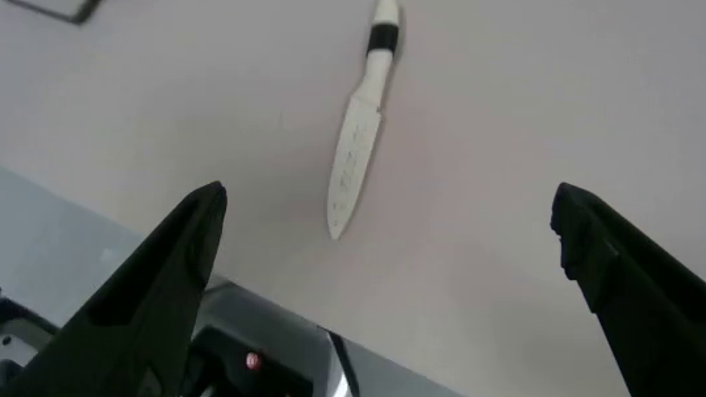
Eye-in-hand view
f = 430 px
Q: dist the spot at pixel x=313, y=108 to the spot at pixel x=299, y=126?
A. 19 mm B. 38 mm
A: A. 19 mm
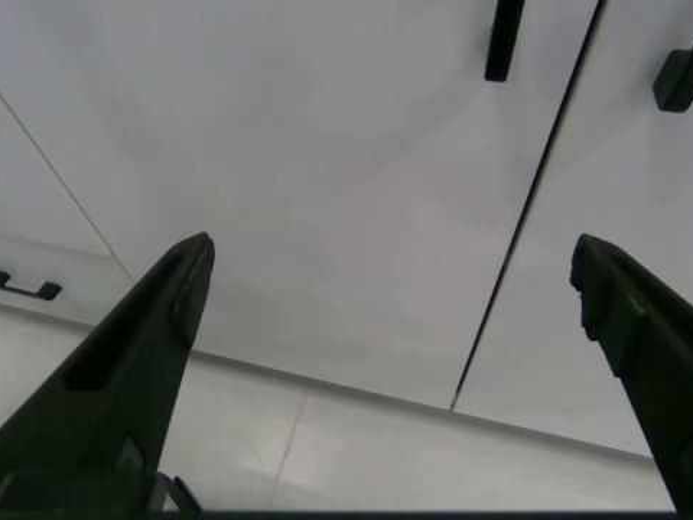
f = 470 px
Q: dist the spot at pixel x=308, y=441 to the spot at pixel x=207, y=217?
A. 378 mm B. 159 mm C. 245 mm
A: A. 378 mm
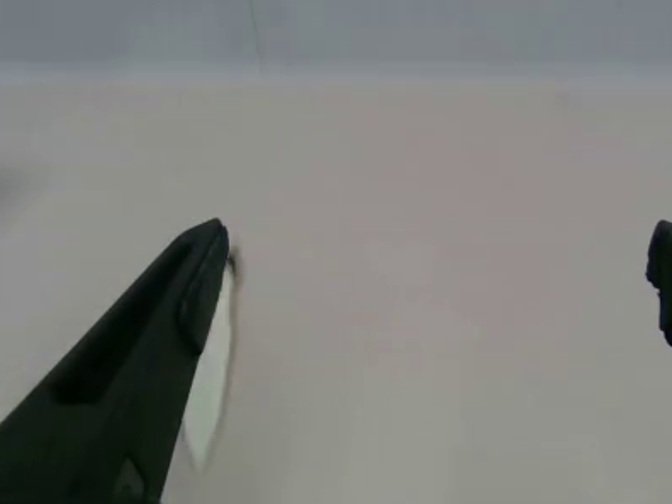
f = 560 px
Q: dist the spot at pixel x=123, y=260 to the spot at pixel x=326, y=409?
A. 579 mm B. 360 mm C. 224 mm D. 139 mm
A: C. 224 mm
